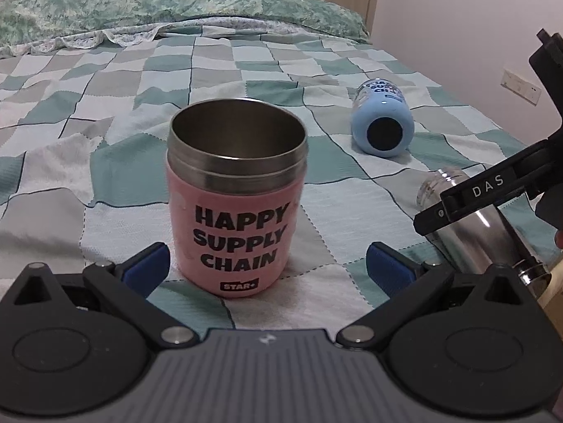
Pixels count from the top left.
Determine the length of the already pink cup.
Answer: From one end to the other, the already pink cup is roughly 5.1in.
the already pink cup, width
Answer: The already pink cup is approximately 2.8in in width.
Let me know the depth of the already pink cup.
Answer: The distance from the camera to the already pink cup comes out to 5.6in.
